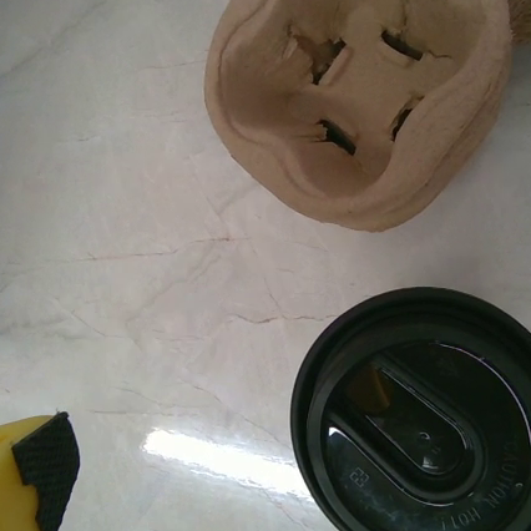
**Question:** If a depth cutoff kept only the closer of the black lid at pixel <431, 403> and the brown pulp cup carrier at pixel <357, 66>, would the black lid at pixel <431, 403> be cut out?
A. yes
B. no
**Answer:** B

**Question:** Which of the black lid at pixel <431, 403> or the brown pulp cup carrier at pixel <357, 66> sits with a smaller gap to the image's upper border?
A. the brown pulp cup carrier
B. the black lid
**Answer:** A

